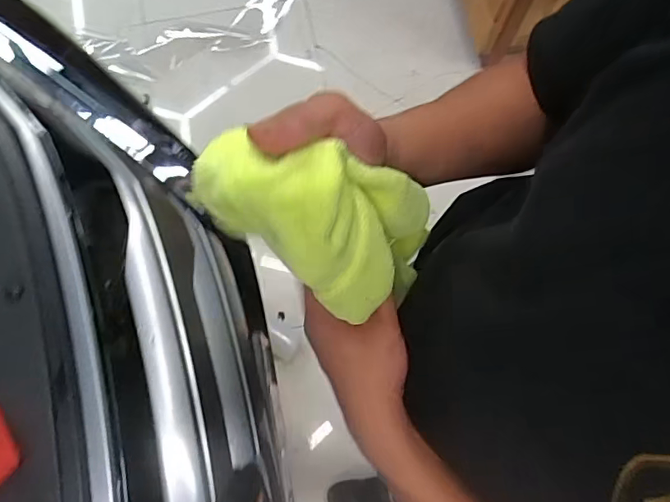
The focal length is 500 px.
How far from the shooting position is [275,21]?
1.845 meters

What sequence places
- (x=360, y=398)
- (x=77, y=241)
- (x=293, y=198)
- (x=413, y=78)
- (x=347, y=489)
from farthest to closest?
1. (x=413, y=78)
2. (x=347, y=489)
3. (x=77, y=241)
4. (x=360, y=398)
5. (x=293, y=198)

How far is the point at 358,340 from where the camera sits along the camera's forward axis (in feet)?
1.249

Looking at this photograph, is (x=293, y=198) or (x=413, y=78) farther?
(x=413, y=78)

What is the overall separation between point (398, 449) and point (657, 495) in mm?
184

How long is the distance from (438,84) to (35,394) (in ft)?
5.315

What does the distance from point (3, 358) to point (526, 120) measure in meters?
0.503

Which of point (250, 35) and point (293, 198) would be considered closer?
point (293, 198)

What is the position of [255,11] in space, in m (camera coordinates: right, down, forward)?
(-0.286, -0.863, 1.794)

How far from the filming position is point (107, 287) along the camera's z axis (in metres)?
0.518

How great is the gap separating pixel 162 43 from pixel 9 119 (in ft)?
4.480

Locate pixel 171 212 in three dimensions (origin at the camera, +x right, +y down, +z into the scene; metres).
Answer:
(-0.211, -0.050, 0.634)

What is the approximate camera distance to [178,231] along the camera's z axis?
2.053ft

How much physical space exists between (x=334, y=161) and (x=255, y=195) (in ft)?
0.152

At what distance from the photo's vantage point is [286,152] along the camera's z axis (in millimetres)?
257

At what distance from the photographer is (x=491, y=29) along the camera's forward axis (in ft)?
4.986

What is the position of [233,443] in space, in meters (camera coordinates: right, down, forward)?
(-0.117, 0.221, 0.572)

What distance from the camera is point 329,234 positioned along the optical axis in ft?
0.903

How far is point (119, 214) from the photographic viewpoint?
55.6cm

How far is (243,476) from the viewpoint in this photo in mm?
550

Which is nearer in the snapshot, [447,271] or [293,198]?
[293,198]

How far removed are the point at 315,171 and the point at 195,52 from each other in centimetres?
172.4

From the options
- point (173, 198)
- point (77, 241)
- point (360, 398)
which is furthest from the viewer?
point (173, 198)
